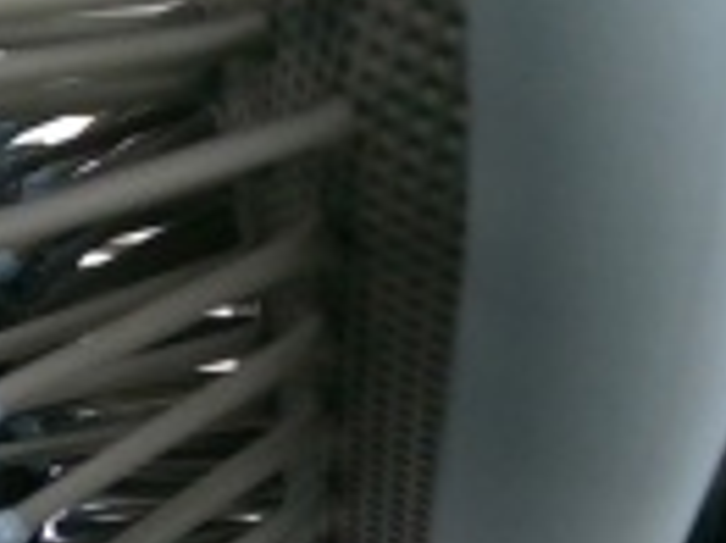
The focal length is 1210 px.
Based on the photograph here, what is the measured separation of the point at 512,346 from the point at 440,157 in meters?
0.010

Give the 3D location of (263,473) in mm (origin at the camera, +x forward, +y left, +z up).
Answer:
(80, 7, -14)

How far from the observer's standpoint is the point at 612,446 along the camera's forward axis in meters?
0.065

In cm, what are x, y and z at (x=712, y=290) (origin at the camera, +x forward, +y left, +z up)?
(6.1, -1.7, -0.1)

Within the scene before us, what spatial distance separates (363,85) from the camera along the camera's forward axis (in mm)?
65

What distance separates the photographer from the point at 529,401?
64 millimetres

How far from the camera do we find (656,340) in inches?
2.42

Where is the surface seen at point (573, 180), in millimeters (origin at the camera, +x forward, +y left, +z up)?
(57, -10, 4)

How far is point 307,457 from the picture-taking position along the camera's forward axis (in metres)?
0.080

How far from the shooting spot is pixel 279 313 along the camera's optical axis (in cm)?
7.7

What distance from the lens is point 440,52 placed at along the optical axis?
0.194 feet

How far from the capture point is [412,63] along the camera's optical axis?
61 mm

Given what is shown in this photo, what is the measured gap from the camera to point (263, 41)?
7.1 centimetres

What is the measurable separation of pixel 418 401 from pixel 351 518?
0.049 ft
